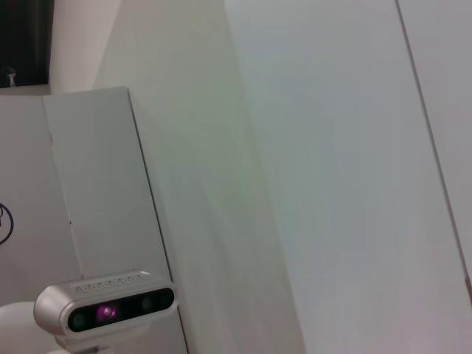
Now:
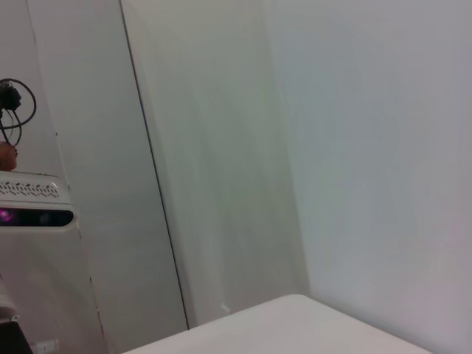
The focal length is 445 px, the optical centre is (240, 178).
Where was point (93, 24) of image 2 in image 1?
[106, 121]
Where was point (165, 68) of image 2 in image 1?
[173, 160]
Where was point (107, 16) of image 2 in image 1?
[119, 113]
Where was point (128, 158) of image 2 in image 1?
[140, 243]
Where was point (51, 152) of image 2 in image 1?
[67, 241]
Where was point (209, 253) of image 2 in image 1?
[220, 338]
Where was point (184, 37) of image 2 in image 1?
[189, 135]
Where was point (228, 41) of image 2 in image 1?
[229, 141]
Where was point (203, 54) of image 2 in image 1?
[207, 150]
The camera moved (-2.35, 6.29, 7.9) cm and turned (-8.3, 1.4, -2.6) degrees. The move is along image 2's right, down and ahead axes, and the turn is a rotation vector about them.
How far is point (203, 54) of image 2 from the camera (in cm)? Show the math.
Match in image 1: (207, 150)
Lens distortion: small
Corrected for the turn = (207, 150) rotated by (8.3, -1.4, 2.6) degrees = (198, 82)
Shift in y = 82 - 54 = 28 px
Pixels from centre = 82 - 178 = -96 px
Depth = (focal length · move down - pixels from centre · move ahead) / shift = (445 · 6.29 - (-96) · 7.9) / 28 = (2799.05 - (-758.4)) / 28 = 3557.45 / 28 = 127.1 cm
